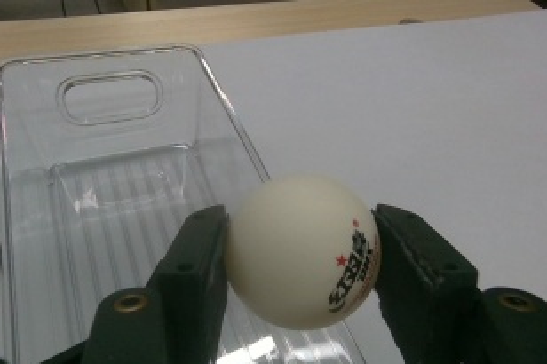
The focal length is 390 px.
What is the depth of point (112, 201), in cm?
23.3
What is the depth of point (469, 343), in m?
0.070
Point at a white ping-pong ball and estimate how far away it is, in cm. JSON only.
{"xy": [302, 242], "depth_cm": 7.1}
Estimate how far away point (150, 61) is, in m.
0.210
